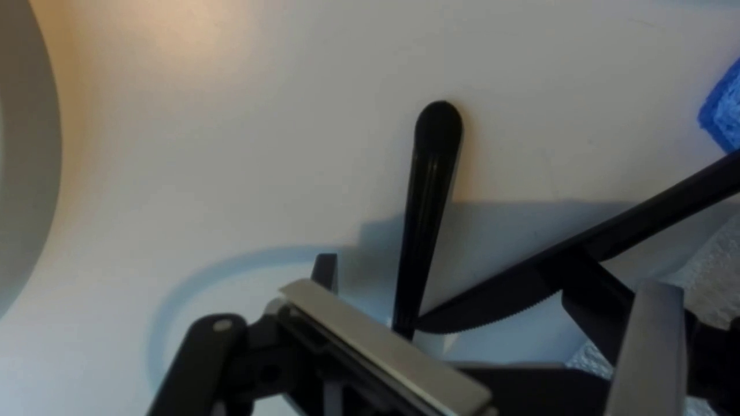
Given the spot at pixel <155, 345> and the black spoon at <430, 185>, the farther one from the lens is the spot at pixel <155, 345>.
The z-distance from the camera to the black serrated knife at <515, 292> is 0.151 metres.
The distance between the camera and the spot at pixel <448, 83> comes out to 0.145 metres.
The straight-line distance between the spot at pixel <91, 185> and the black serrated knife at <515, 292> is 0.157 metres.
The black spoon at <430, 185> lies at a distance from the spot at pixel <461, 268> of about 0.037 metres.
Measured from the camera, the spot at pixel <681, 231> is 0.156 metres away.
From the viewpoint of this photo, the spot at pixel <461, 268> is 0.159 metres away.
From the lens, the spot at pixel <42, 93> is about 0.145 metres away.
